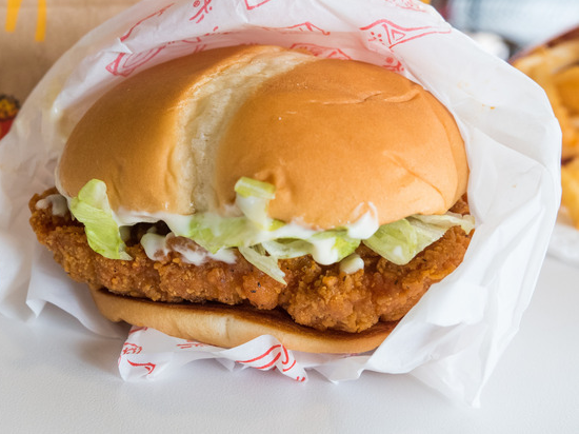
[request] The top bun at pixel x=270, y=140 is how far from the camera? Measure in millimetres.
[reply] 289 millimetres.
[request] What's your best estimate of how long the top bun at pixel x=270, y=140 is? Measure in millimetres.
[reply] 102 millimetres.
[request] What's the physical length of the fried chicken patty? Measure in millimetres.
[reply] 106 millimetres.
